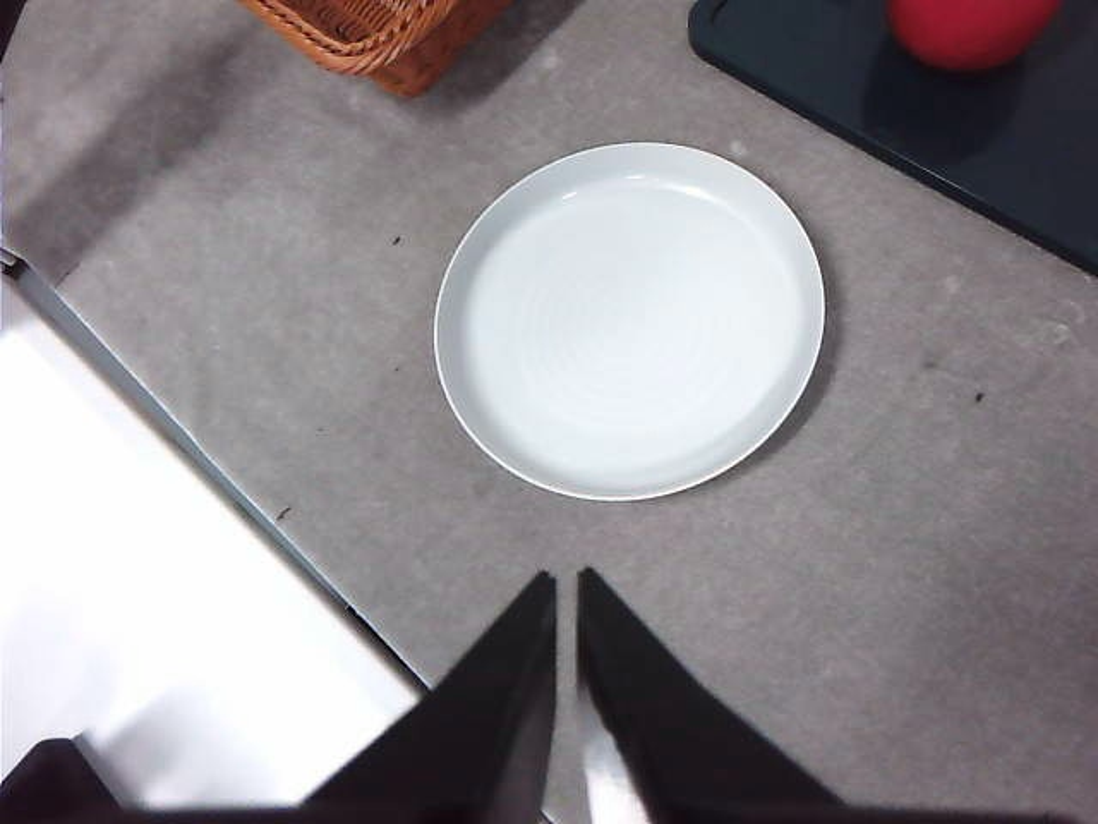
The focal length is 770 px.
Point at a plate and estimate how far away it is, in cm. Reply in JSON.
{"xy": [630, 320], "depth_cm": 38.1}
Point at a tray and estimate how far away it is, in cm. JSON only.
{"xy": [927, 121], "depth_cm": 38.0}
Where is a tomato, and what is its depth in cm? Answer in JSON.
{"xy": [965, 28], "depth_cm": 34.2}
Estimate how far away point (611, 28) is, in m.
0.44
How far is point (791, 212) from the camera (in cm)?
38.4
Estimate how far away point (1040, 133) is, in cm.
36.6
